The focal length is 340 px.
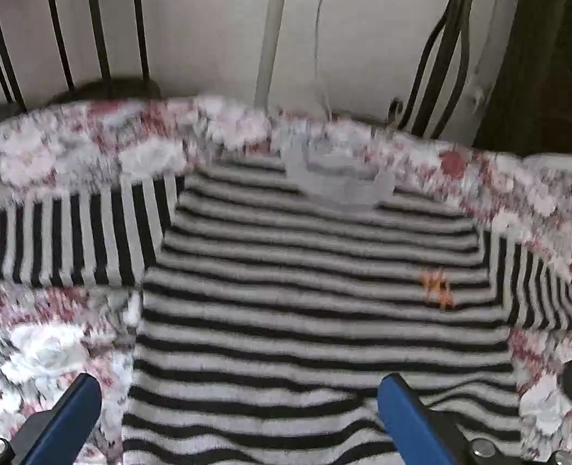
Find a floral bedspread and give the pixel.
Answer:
(13, 351)

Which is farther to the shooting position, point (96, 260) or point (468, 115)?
point (468, 115)

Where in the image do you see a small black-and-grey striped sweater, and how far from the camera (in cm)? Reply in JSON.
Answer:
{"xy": [298, 318], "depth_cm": 32.2}

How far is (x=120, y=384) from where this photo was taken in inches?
10.02

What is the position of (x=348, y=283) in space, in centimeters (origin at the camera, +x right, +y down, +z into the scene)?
(6.8, 5.3, 35.5)

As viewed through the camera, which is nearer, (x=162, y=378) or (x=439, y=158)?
(x=162, y=378)

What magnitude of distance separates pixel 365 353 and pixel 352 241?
13.6 centimetres

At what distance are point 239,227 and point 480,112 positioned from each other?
980mm

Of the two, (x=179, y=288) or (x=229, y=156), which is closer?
(x=179, y=288)

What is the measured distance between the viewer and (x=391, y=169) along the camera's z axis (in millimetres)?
495

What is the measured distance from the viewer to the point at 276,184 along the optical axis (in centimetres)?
43.6

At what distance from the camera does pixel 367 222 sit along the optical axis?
16.49 inches

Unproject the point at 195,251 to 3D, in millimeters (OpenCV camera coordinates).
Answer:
(-97, 20, 358)

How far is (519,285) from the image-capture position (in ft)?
1.28

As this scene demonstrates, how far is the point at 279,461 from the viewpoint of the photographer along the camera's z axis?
22.2 centimetres

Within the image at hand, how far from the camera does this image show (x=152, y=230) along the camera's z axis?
368 mm

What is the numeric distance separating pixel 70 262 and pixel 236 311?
0.20m

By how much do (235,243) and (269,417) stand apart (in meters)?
0.19

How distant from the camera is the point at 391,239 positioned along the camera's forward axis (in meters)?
0.41
